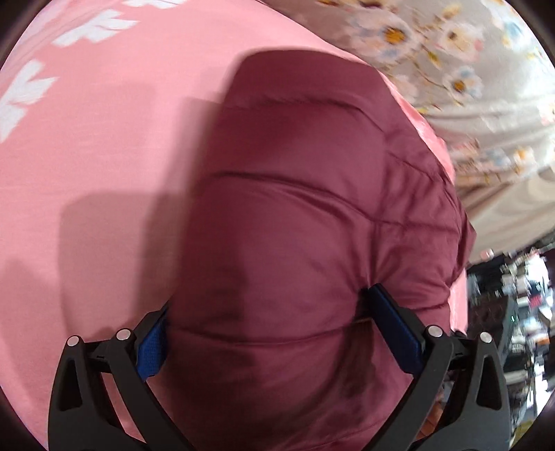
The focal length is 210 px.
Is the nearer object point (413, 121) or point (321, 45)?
point (321, 45)

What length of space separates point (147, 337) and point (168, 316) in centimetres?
1.8

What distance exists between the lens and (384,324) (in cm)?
9.0

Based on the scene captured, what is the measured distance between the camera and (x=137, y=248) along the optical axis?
0.338ft

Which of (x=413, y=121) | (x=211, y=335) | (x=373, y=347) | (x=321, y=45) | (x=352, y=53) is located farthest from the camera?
(x=413, y=121)

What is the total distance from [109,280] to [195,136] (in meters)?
0.118

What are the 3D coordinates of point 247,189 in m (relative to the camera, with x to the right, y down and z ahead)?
(-0.012, -0.014, 0.085)

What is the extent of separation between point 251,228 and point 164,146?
4.07 inches

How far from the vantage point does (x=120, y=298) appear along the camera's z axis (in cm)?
8.9

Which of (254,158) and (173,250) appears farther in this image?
(173,250)

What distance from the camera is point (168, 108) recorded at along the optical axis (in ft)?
0.453

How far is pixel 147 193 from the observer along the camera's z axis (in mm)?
114

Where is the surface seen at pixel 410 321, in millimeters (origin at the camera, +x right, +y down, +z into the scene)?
(60, 43, 75)

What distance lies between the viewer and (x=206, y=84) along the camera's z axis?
167 mm

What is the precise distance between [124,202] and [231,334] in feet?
0.324

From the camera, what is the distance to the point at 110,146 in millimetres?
105

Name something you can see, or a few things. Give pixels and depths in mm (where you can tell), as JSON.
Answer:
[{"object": "pink blanket", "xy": [104, 145], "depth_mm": 103}, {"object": "maroon puffer jacket", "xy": [305, 222]}]

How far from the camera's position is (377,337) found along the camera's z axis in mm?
97
